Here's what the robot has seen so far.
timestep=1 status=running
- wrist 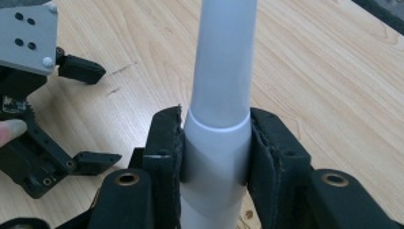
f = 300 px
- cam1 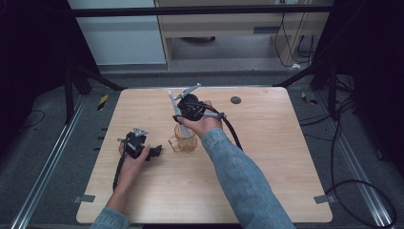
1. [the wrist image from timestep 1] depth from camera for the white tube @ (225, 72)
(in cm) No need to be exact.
8 cm
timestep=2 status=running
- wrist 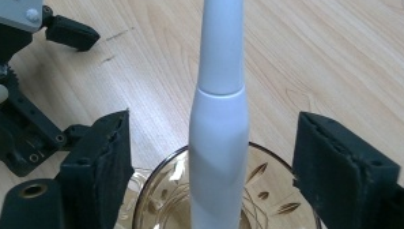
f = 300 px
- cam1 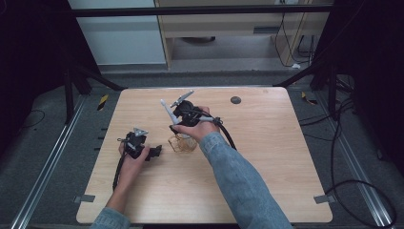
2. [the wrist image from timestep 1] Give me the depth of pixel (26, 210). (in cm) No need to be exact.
24 cm
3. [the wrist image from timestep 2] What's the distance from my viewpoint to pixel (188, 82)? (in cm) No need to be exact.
26 cm
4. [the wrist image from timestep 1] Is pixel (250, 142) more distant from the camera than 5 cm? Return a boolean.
true
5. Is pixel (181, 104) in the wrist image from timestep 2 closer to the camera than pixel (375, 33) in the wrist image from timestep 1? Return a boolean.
true
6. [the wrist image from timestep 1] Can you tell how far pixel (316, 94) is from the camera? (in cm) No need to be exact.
30 cm
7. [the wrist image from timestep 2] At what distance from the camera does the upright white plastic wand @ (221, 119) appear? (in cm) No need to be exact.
8 cm
